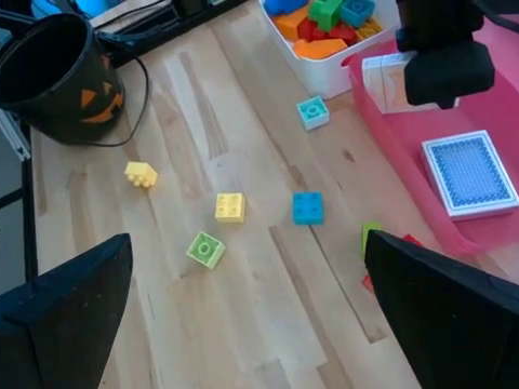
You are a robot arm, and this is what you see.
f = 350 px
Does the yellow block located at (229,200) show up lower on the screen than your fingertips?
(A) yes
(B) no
B
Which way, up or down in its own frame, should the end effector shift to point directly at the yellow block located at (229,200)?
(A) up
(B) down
B
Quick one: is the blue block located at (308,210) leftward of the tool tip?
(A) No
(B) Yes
A
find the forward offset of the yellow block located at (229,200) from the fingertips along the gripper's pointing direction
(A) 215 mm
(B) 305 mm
B
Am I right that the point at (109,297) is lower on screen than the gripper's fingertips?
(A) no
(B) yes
B
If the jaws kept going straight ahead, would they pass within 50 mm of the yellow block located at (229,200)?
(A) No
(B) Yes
A
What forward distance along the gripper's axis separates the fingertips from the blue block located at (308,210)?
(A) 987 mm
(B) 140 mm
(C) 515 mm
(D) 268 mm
D
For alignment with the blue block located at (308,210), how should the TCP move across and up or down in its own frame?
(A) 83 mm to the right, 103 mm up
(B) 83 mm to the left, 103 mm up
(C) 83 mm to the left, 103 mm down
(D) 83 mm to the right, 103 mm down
D
